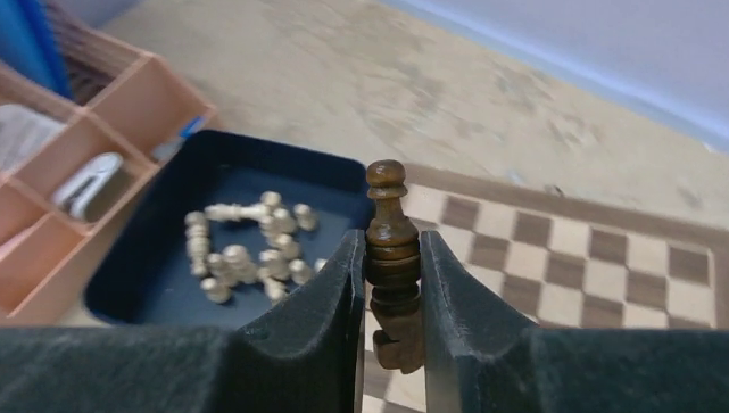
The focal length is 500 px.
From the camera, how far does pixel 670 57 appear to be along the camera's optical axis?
1.477ft

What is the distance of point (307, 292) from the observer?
97mm

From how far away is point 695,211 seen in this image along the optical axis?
419 mm

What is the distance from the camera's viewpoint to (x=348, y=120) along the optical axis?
525 millimetres

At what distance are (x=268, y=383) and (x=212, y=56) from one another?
0.617m

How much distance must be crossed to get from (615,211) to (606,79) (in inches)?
7.25

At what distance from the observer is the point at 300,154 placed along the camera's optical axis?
44.1 cm

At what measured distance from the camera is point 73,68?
57.0 centimetres

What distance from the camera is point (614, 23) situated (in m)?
0.464

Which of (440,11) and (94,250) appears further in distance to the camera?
(440,11)

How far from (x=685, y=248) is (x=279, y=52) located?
472 millimetres

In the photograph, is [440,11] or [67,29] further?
[440,11]

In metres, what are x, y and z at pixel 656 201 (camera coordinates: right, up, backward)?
(0.266, 0.004, -0.429)

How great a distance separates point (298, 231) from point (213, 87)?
229 mm

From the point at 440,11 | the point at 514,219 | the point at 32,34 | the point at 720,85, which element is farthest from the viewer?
the point at 440,11

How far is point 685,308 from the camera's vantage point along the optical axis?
1.158ft

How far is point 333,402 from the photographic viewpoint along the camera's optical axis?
0.065 metres

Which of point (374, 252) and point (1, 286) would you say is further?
point (1, 286)

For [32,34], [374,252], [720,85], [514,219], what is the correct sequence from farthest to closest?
[32,34] → [720,85] → [514,219] → [374,252]

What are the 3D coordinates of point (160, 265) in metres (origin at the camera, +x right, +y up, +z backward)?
(-0.182, -0.053, -0.459)

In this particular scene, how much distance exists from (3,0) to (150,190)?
212mm

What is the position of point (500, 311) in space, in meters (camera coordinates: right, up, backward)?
(0.024, -0.018, -0.084)

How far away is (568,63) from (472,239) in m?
0.261
